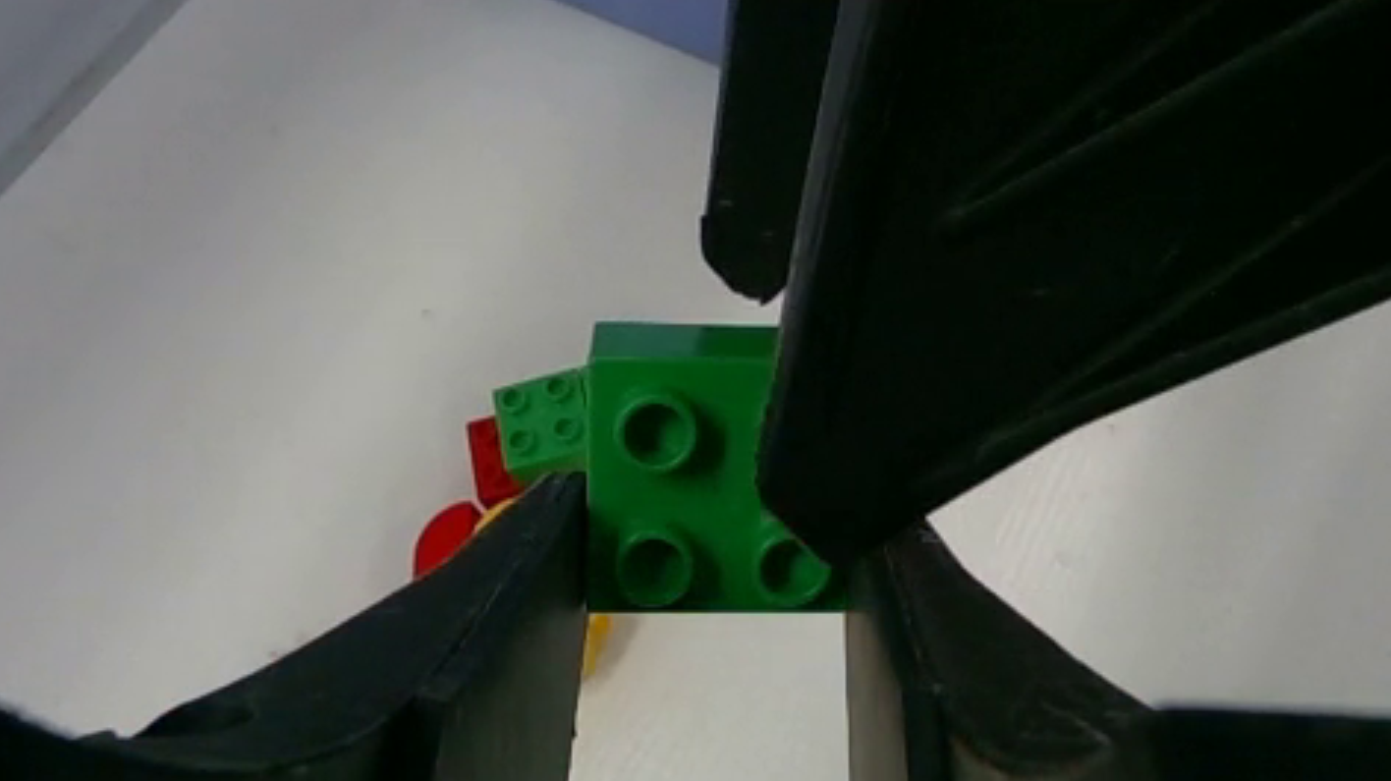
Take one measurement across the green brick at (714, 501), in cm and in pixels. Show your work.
Real size ≈ 3.2 cm
Endpoints: (714, 328), (714, 608)
Apparent size = 608 − 328 = 280 px
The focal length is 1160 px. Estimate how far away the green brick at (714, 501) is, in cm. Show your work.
Depth = focal length × real size ÷ apparent size = 1160 × 3.2 ÷ 280 = 13.3 cm
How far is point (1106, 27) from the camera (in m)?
0.086
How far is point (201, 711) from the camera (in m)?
0.076
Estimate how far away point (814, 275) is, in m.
0.096
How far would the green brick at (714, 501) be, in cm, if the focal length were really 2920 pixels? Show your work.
Depth = focal length × real size ÷ apparent size = 2920 × 3.2 ÷ 280 = 33.4 cm
